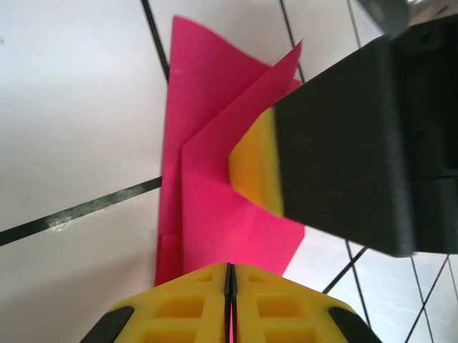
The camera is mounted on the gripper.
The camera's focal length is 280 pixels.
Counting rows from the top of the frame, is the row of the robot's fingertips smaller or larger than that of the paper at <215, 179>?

Larger.

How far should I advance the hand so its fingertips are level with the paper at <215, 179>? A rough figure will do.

0.05 m.

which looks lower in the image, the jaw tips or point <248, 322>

Point <248, 322>.

